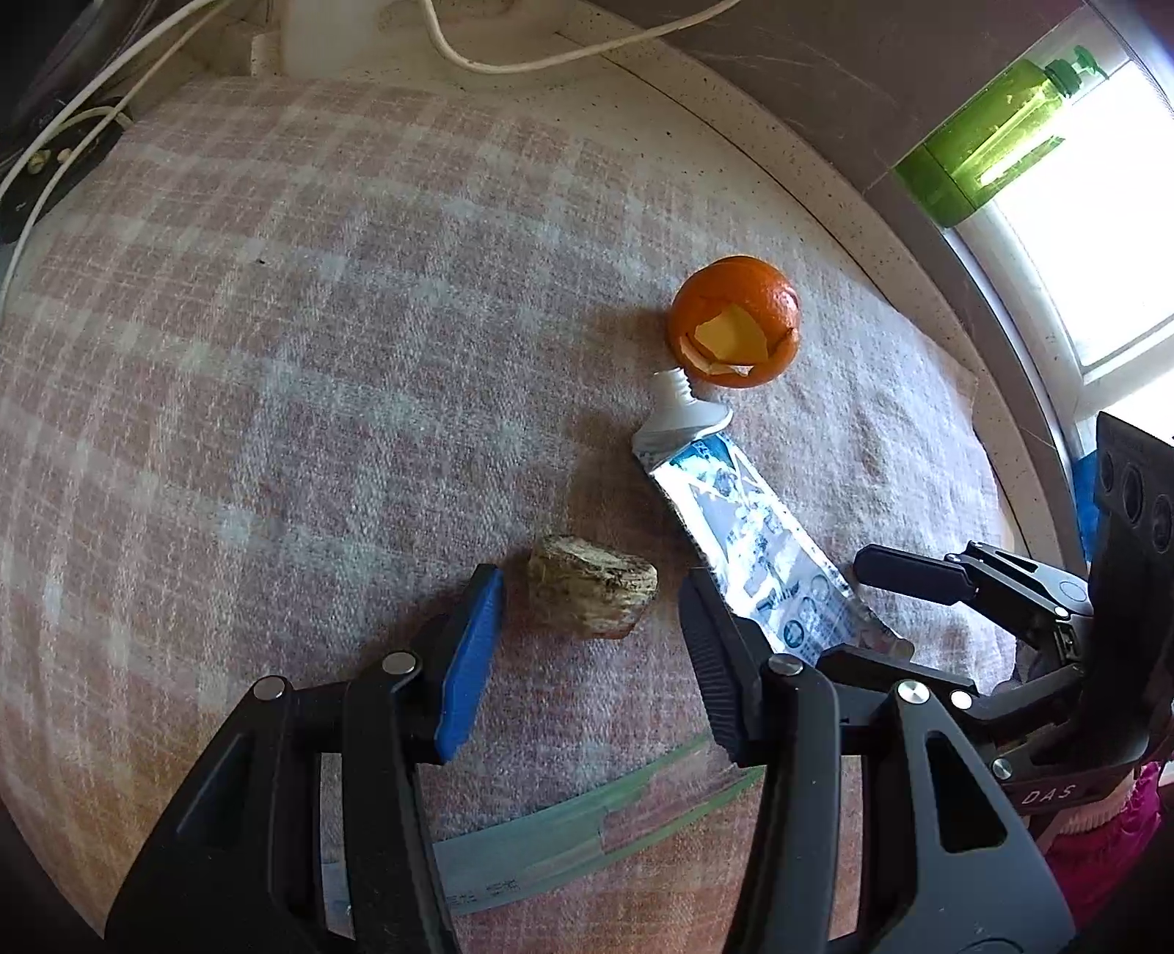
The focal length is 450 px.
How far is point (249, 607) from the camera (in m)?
0.095
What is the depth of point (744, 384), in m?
0.166
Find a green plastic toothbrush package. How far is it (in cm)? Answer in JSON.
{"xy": [558, 845], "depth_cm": 10.1}
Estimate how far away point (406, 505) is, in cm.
12.3
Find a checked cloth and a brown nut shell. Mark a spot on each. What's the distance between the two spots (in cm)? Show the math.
Checked cloth: at (257, 368), depth ≈ 11.4 cm
Brown nut shell: at (593, 595), depth ≈ 10.6 cm
Difference in the image plane ≈ 12.4 cm
Depth difference = 11.4 - 10.6 = 0.8 cm
Straight-line distance = √(difference in the image plane² + depth difference²) = √(12.4² + 0.8²) = 12.4 cm
